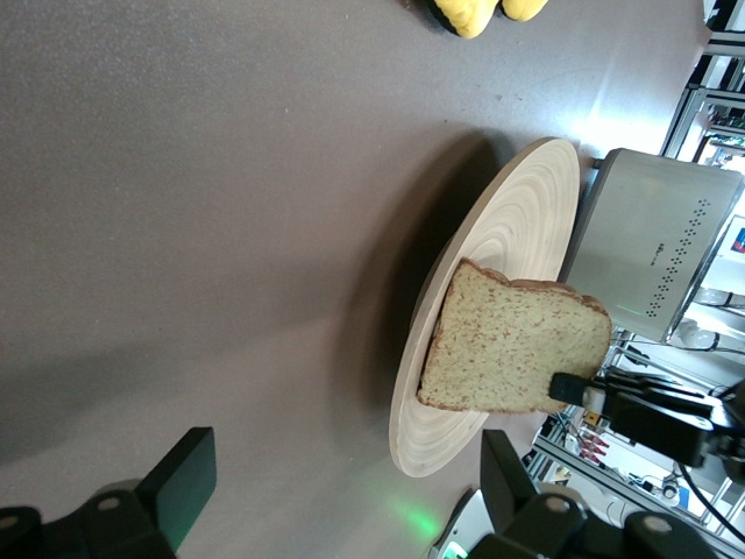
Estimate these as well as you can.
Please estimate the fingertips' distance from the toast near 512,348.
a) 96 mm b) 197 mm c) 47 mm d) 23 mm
b
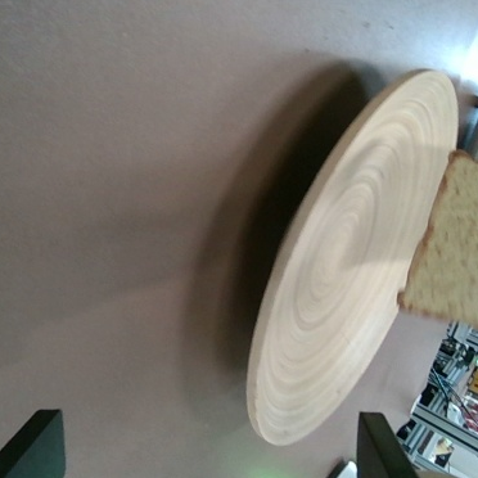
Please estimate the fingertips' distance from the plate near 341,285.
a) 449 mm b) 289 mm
b
